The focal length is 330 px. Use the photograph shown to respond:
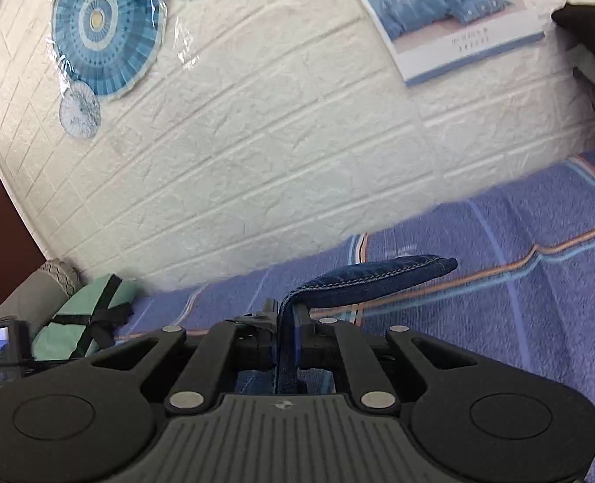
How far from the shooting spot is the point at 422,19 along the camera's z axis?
27.2cm

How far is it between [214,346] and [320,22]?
0.362 metres

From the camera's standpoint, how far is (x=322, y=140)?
0.400 metres

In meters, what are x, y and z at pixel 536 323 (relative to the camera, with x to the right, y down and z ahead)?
(0.172, 0.060, 0.182)

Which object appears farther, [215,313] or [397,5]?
[215,313]

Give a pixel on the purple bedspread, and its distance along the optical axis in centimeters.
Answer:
(524,291), 21.0 centimeters

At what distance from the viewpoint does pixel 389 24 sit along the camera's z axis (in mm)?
288

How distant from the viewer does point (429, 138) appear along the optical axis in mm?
361

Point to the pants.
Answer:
[375, 275]

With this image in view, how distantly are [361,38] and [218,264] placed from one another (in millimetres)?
430

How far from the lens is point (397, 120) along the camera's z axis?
0.359 m

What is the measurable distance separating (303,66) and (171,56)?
0.602ft

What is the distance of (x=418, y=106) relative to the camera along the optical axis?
0.341m

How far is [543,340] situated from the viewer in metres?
0.169

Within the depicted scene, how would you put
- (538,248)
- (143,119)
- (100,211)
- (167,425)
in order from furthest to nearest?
(100,211) → (143,119) → (538,248) → (167,425)

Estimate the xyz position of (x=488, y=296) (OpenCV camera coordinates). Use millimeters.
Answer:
(157, 46, 232)

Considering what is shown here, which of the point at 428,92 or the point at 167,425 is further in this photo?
the point at 428,92

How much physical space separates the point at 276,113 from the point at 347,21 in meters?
0.148

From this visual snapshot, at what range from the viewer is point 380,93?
1.132 feet
